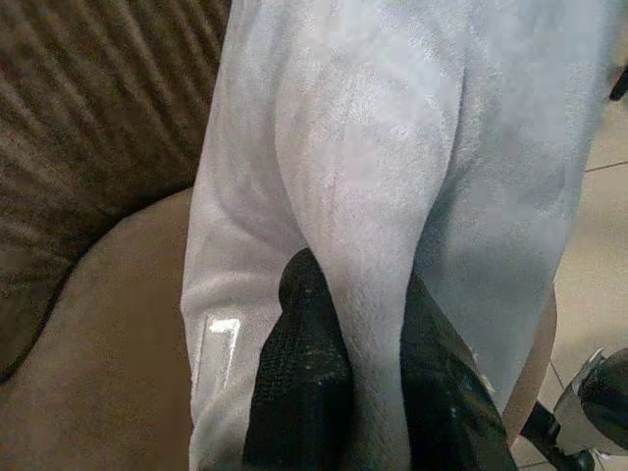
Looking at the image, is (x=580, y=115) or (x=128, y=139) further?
(x=128, y=139)

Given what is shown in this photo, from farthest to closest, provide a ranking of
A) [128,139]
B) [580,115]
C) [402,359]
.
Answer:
[128,139]
[580,115]
[402,359]

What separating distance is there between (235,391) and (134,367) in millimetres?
397

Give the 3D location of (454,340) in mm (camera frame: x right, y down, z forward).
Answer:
(22, 17, 63)

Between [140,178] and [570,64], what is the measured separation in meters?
0.553

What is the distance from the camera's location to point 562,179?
0.361 ft

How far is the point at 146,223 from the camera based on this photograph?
1.896ft

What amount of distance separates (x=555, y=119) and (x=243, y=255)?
9.6 cm

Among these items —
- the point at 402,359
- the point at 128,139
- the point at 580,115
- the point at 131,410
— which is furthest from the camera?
the point at 128,139

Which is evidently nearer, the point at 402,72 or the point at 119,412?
the point at 402,72

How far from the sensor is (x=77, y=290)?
53.9cm

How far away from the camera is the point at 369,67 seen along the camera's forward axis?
0.074 meters

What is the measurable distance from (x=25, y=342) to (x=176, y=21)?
433mm

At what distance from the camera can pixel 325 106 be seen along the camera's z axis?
7.1 centimetres

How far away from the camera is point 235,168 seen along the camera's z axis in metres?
0.128

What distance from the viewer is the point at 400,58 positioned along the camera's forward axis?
0.251ft

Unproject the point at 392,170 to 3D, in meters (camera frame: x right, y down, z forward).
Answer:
(0.012, -0.011, 0.066)

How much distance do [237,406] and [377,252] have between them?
7.2cm

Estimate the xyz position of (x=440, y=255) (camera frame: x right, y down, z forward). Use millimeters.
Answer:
(31, 5, 103)

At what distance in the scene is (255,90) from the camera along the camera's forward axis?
110mm

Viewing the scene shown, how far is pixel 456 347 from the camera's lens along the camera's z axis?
62 millimetres

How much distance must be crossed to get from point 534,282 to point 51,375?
0.545 m
